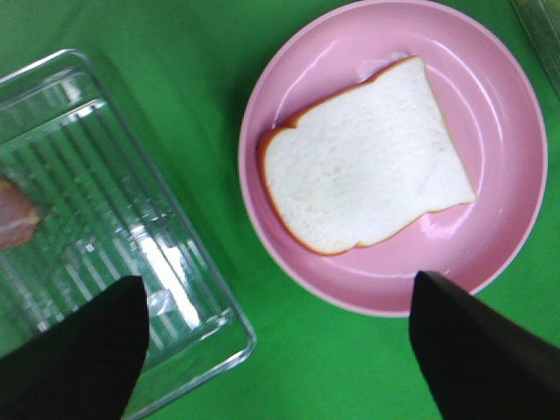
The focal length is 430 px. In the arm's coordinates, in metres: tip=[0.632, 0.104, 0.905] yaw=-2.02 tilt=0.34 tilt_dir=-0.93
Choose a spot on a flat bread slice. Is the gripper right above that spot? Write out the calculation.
Flat bread slice: at (367, 157)
Where the gripper would land: (230, 221)
Gap right in the image ~ 0.085 m
Gap up in the image ~ 0.044 m
Image right, in the arm's axes = (cos(yaw), sin(yaw)) = (cos(-2.02), sin(-2.02)) = (-0.434, -0.901)
Image up, in the arm's axes = (-sin(yaw), cos(yaw)) = (0.901, -0.434)
Move = gap right * image right + gap up * image up = 0.085 * (-0.434, -0.901) + 0.044 * (0.901, -0.434) = (0.003, -0.096) m
Goal = tip + move = (0.632, 0.104) + (0.003, -0.096) = (0.635, 0.008) m
Length of the move = sqrt(0.003**2 + (-0.096)**2) = 0.096 m
Lined up (within 0.02 m)? 0.096 >= 0.02, so no
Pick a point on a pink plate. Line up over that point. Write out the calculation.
Pink plate: at (525, 114)
Where the gripper would land: (230, 221)
Gap right in the image ~ 0.198 m
Gap up in the image ~ 0.077 m
Image right, in the arm's axes = (cos(yaw), sin(yaw)) = (cos(-2.02), sin(-2.02)) = (-0.434, -0.901)
Image up, in the arm's axes = (-sin(yaw), cos(yaw)) = (0.901, -0.434)
Move = gap right * image right + gap up * image up = 0.198 * (-0.434, -0.901) + 0.077 * (0.901, -0.434) = (-0.017, -0.212) m
Goal = tip + move = (0.632, 0.104) + (-0.017, -0.212) = (0.615, -0.108) m
Length of the move = sqrt((-0.017)**2 + (-0.212)**2) = 0.213 m
Lined up before moving (within 0.02 m)? 0.213 >= 0.02, so no
